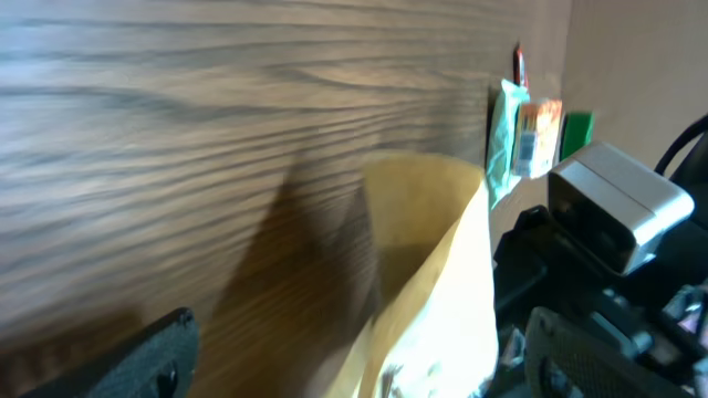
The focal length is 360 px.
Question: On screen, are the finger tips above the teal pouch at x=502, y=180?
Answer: No.

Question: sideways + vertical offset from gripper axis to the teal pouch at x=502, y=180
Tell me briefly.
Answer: Shift 152 millimetres to the right and 73 millimetres down.

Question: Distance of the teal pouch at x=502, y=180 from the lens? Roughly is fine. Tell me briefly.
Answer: It's roughly 369 millimetres from the lens.

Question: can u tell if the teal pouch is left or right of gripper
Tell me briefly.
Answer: Hmm, right.

